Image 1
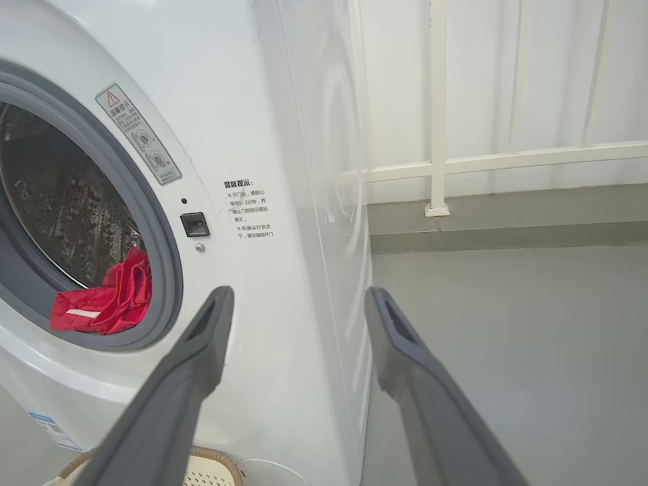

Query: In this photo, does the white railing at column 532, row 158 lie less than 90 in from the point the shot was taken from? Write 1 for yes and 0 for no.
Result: 1
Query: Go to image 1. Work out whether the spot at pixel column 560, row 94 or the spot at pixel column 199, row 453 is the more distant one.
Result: spot at pixel column 560, row 94
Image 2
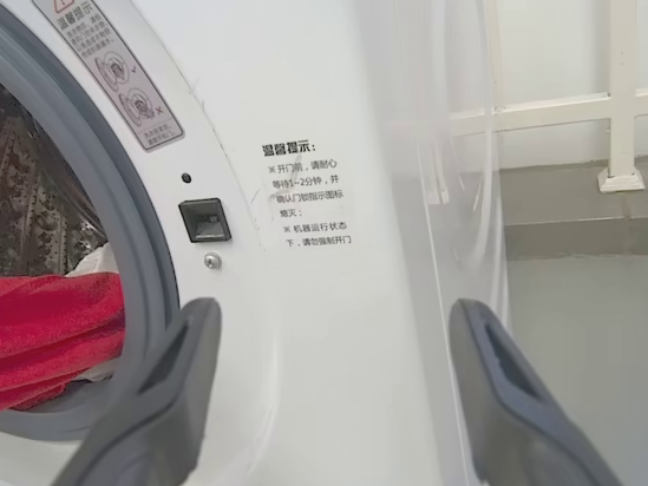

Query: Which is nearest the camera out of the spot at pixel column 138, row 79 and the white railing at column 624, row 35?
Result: spot at pixel column 138, row 79
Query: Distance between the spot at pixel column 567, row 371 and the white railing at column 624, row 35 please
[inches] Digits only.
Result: 18.0
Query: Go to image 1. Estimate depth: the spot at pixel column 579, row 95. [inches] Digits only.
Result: 32.0
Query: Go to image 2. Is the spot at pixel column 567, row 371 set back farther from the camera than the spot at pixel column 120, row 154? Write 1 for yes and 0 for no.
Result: 1
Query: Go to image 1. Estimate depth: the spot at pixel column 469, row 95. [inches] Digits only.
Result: 32.8
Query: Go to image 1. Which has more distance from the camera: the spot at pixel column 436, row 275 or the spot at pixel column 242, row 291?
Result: spot at pixel column 436, row 275
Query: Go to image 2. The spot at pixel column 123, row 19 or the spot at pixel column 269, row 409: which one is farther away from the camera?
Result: spot at pixel column 269, row 409
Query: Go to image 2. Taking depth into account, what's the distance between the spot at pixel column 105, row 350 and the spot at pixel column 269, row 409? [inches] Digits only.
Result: 4.5
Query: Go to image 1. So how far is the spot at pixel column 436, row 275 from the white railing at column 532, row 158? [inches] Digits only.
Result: 15.0
